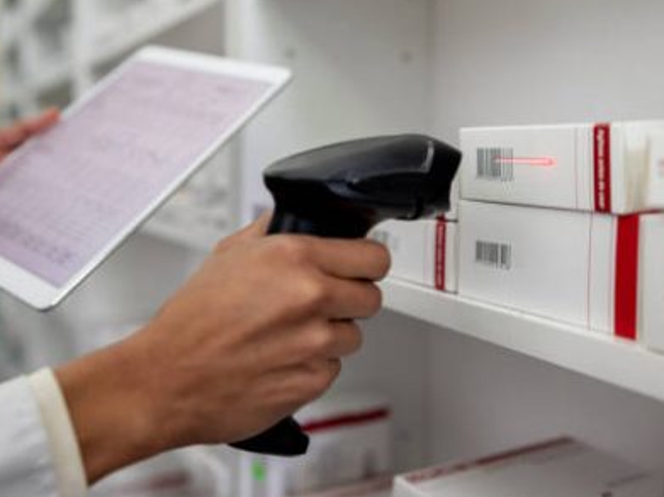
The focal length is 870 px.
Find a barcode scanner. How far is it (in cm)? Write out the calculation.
Position in the image: (354, 212)
Opposite edges: (238, 446), (388, 138)
Apparent span = sqrt((388 - 238)^2 + (446 - 138)^2) = 343 px
Physical span ≈ 17.0 cm
Depth = focal length * physical span / apparent span = 870 * 17.0 / 343 = 43.1 cm
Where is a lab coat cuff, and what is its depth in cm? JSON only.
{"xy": [61, 448], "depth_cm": 43.4}
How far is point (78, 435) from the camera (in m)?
0.439
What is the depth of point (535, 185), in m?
0.467
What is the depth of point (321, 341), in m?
0.436
